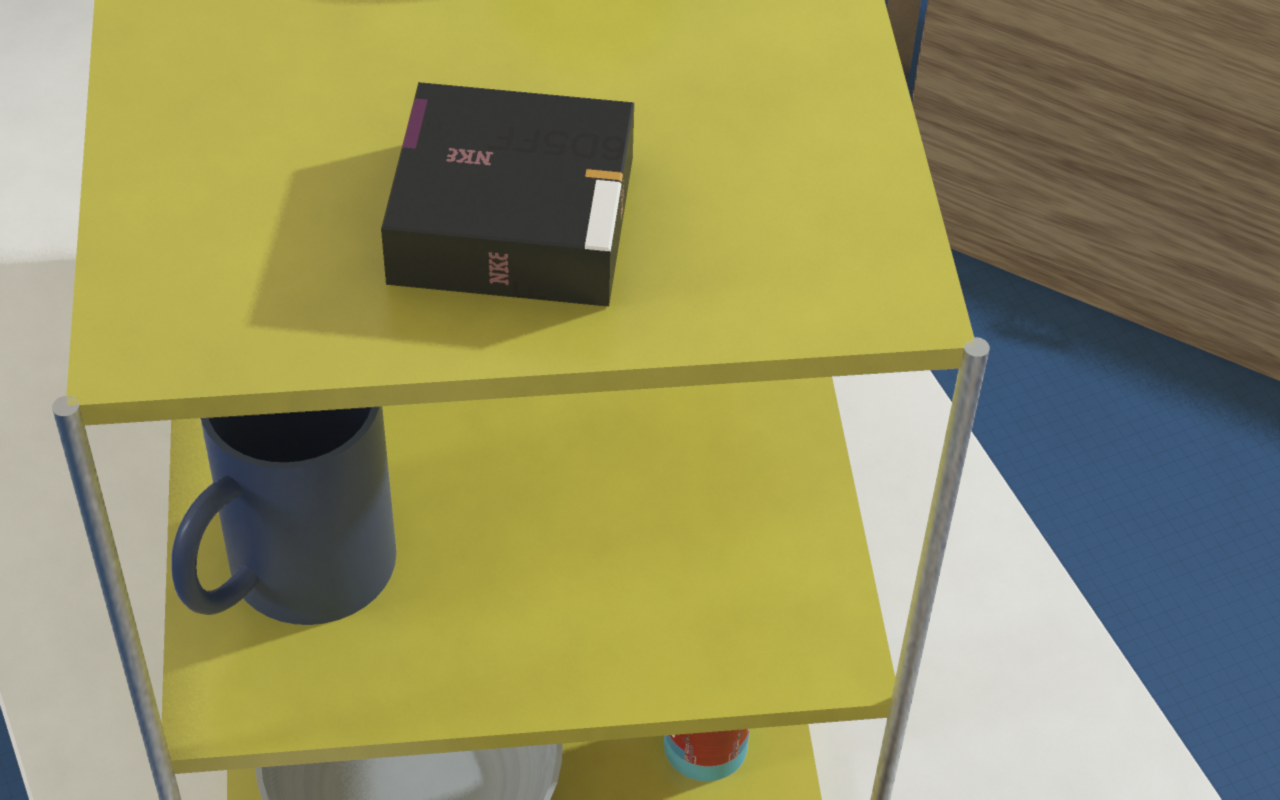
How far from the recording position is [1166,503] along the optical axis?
2096 millimetres

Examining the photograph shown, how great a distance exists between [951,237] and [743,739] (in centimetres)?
120.3

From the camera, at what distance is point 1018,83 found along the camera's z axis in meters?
2.099

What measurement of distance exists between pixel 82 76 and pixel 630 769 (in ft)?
2.123

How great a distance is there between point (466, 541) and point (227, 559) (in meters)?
0.103

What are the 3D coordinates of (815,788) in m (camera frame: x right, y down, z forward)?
(0.091, 0.201, 1.170)

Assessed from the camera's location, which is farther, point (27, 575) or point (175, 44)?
point (27, 575)

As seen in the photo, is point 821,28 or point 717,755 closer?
point 821,28

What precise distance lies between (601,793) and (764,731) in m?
0.093

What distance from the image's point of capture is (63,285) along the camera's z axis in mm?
1396

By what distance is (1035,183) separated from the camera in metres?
2.174

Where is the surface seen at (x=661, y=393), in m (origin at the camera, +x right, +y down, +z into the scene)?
(0.010, -0.003, 1.044)

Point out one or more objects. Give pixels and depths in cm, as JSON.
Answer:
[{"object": "mug", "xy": [293, 515], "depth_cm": 89.8}]

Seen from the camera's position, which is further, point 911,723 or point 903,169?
point 911,723

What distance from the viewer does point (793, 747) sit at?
118.6 cm

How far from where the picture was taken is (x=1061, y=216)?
7.174 ft

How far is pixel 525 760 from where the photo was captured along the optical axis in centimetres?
116.0

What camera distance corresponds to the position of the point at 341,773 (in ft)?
3.820
